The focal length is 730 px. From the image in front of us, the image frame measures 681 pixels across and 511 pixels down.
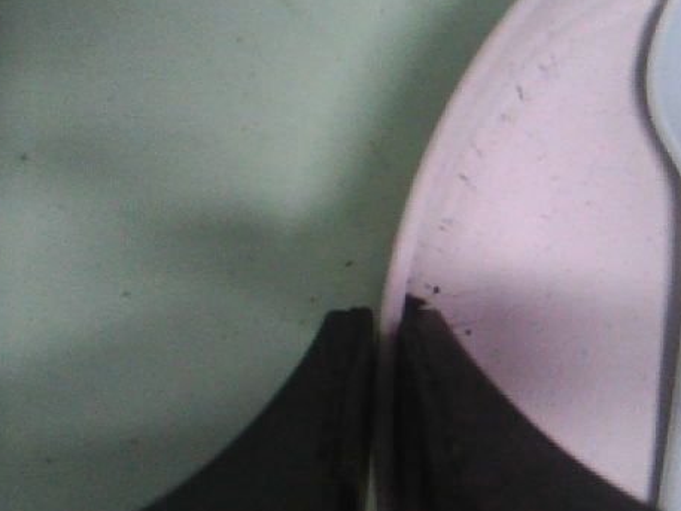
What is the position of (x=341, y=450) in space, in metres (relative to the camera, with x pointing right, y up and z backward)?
(0.000, -0.020, -0.078)

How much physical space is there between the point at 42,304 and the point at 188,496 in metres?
0.063

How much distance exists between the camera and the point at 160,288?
0.127 m

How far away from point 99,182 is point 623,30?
11.2cm

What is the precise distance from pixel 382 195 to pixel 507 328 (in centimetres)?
3.7

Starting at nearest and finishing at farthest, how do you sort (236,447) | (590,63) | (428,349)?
(236,447), (428,349), (590,63)

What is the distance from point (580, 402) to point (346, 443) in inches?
3.52

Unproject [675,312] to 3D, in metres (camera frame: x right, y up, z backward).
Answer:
(0.077, -0.013, -0.166)

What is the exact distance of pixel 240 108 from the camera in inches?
5.25

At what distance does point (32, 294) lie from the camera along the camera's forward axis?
0.119 metres

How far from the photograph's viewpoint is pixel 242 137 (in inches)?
5.26

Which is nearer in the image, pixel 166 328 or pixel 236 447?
pixel 236 447

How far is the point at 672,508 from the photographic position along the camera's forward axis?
0.163 m

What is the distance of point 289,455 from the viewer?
0.251ft

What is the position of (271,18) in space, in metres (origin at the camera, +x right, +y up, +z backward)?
(-0.013, 0.045, -0.136)

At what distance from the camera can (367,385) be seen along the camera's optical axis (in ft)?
0.350

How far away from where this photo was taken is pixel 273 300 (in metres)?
0.136

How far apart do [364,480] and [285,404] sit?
0.96 inches

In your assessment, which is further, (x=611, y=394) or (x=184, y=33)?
(x=611, y=394)

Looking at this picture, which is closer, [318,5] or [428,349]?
[428,349]

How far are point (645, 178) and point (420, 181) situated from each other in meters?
0.066

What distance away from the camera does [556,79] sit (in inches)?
5.81

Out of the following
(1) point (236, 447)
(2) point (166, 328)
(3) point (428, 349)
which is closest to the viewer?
(1) point (236, 447)
